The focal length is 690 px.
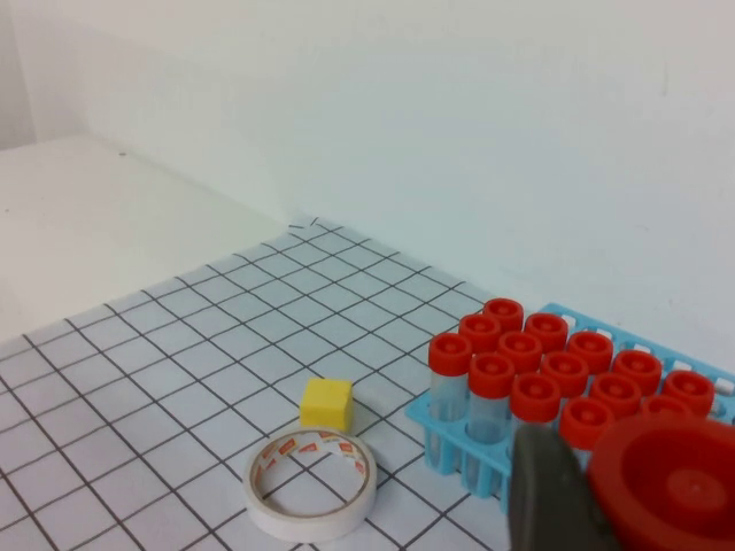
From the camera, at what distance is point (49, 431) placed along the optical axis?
0.522m

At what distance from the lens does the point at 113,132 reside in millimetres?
1094

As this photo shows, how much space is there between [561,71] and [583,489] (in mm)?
525

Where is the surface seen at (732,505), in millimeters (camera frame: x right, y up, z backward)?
(59, -35, -110)

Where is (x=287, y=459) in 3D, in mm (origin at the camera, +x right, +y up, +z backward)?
(-50, -125, -494)

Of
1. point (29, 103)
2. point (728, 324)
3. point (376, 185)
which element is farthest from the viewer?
point (29, 103)

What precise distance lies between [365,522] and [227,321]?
26.2cm

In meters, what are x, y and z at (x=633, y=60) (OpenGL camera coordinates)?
(0.202, 0.166, -0.515)

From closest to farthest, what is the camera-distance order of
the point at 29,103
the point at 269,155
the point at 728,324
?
the point at 728,324 → the point at 269,155 → the point at 29,103

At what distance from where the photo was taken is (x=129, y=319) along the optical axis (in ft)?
2.130

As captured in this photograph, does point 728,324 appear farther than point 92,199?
No

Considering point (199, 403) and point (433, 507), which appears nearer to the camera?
point (433, 507)

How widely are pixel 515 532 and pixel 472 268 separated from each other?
62.7 cm

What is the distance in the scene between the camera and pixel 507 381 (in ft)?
1.349

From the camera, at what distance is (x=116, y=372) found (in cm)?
58.3

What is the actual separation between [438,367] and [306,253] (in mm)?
348

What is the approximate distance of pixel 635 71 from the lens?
0.517 m

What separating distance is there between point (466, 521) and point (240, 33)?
1.972 ft

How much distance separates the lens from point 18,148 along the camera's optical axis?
104.9cm

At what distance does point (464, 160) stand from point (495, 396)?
0.302 metres

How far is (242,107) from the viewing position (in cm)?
85.0

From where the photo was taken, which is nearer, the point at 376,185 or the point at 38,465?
the point at 38,465

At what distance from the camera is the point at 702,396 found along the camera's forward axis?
1.307 ft
